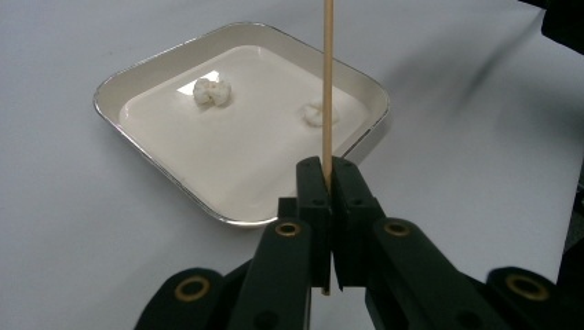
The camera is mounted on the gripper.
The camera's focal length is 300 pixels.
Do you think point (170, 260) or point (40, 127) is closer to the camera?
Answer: Point (170, 260) is the nearer one.
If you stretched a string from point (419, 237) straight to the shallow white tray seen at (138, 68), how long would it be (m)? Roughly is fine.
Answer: ~0.21 m
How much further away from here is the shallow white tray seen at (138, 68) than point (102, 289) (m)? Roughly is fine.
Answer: Something like 0.07 m.
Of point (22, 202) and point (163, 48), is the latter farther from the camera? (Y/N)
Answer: Y
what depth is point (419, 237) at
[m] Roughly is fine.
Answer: 0.07 m or so.
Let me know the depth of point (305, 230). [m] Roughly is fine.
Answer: Point (305, 230) sits about 0.07 m away.
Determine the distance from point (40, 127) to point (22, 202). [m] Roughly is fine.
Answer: That's roughly 0.06 m.
